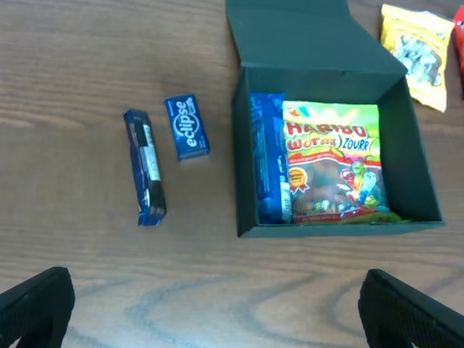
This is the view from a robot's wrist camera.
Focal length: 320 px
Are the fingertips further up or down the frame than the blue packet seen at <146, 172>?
Down.
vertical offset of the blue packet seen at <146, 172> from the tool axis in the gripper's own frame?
8cm down.
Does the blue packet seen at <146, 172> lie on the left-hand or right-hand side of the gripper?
Left.
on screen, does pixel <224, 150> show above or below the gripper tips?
Above.
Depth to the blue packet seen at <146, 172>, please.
35cm.
